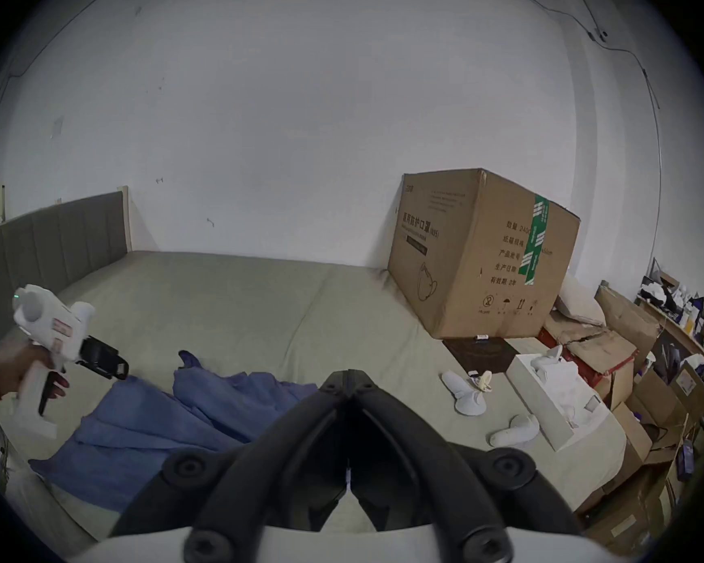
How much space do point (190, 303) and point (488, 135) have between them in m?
1.57

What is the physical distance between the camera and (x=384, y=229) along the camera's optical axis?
43.81 inches

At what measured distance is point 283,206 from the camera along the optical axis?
1.00m

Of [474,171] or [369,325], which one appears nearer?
[474,171]

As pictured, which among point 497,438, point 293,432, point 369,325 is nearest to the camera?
point 293,432

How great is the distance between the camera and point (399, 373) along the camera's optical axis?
1.597 feet

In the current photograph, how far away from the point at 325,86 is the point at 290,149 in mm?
353

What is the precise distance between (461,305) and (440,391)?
267 millimetres

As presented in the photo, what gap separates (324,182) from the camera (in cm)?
98.8

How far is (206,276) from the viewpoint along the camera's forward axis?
2.561ft

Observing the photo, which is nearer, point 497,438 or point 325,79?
point 497,438

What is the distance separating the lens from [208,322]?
0.53 meters

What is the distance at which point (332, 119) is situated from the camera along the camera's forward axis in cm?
87.5

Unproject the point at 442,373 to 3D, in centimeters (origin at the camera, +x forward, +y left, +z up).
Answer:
(50.2, -22.0, -22.2)

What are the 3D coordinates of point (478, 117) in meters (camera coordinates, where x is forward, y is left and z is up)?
(0.915, -0.689, 0.882)

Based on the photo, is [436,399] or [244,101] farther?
[244,101]

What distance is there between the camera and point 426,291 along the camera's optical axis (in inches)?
28.80

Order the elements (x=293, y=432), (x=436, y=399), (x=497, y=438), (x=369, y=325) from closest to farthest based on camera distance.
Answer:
(x=293, y=432) → (x=497, y=438) → (x=436, y=399) → (x=369, y=325)

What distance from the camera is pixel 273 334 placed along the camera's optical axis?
1.784 ft

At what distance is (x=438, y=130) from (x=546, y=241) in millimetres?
757

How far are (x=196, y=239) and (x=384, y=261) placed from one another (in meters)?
0.99

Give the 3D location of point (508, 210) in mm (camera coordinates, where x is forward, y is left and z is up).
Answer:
(510, -420, 189)

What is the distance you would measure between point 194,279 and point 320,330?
549 millimetres
